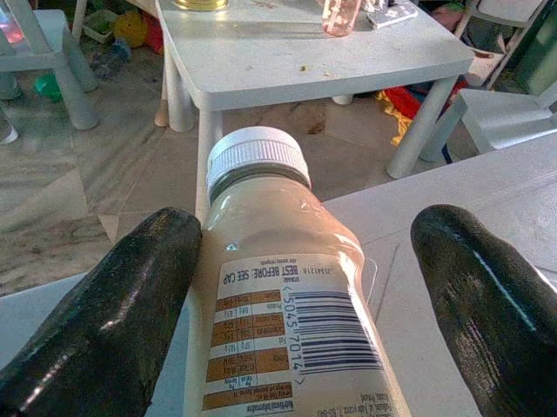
<question>Find the real distance, not the image one, between pixel (314, 226) and pixel (279, 41). I need it in centimeters.</question>
<answer>79.9</answer>
<question>Given 17 cm, is pixel (385, 396) nearer the camera than that? (Y/N)</question>
<answer>Y</answer>
<question>Camera distance of pixel (244, 329)? I need it in centimeters.</question>
<answer>7.7</answer>
<question>What's the additional depth of pixel (530, 16) compared with pixel (442, 212)? I need it in centimeters.</question>
<answer>115.8</answer>
